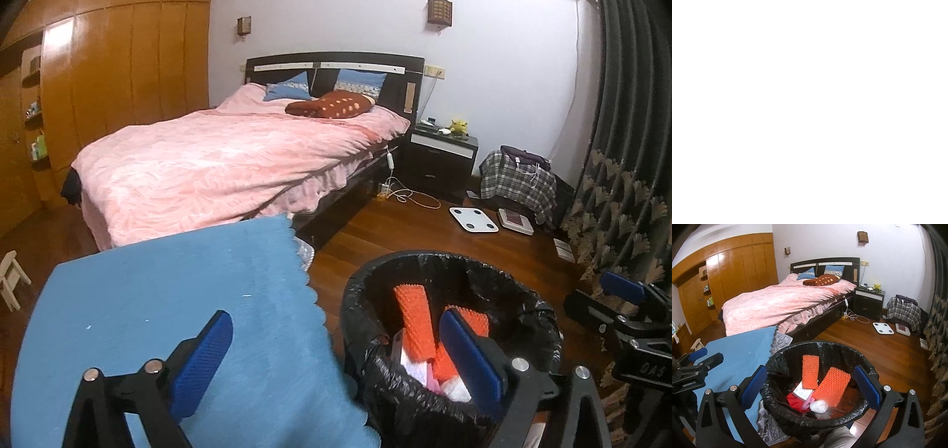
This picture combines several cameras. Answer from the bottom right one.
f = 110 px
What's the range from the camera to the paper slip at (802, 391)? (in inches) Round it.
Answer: About 13 in.
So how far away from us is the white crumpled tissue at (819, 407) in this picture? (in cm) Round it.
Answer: Close to 28 cm.
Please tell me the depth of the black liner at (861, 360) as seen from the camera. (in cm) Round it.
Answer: The camera is 32 cm from the black liner at (861, 360).
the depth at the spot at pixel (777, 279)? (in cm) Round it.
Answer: It's roughly 317 cm from the lens.
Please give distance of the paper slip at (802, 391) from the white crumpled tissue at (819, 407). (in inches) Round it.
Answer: Roughly 3 in in a straight line.
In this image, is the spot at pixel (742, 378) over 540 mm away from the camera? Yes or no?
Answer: No.
